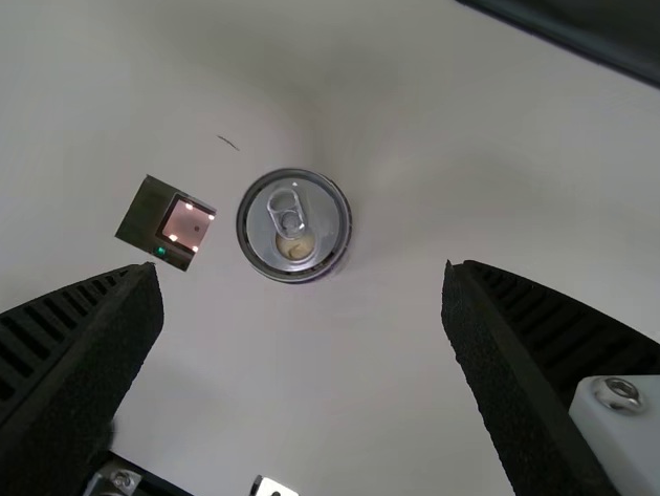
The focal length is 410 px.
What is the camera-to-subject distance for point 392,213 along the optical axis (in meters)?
0.346

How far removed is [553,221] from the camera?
0.340 m

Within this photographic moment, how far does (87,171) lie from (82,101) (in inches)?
2.52

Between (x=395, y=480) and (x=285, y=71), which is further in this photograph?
(x=285, y=71)

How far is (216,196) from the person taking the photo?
35.3 cm

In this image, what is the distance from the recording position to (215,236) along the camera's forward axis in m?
0.351

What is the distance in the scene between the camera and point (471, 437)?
332 millimetres

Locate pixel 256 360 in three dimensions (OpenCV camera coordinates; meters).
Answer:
(-0.062, 0.093, 0.343)

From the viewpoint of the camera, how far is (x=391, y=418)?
335mm

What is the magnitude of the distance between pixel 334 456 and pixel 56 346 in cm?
30.5

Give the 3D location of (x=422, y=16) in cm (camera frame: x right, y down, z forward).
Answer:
(8.1, -20.2, 35.5)

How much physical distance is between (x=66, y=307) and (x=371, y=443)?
0.301 metres

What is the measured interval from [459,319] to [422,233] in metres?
0.246

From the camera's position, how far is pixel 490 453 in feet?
1.085

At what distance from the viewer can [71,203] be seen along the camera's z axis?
1.174 feet

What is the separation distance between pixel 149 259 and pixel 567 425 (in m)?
0.348

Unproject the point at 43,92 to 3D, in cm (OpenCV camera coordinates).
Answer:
(-25.7, -13.9, 36.5)

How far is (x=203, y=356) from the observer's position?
1.133 feet

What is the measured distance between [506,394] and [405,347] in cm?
26.9
